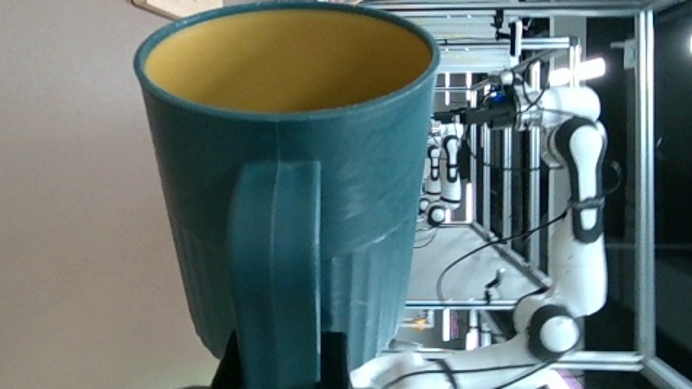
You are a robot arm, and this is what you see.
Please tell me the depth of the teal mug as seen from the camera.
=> About 0.108 m from the camera.
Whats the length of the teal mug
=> 0.118 m end to end.
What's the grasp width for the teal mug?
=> Roughly 0.066 m.
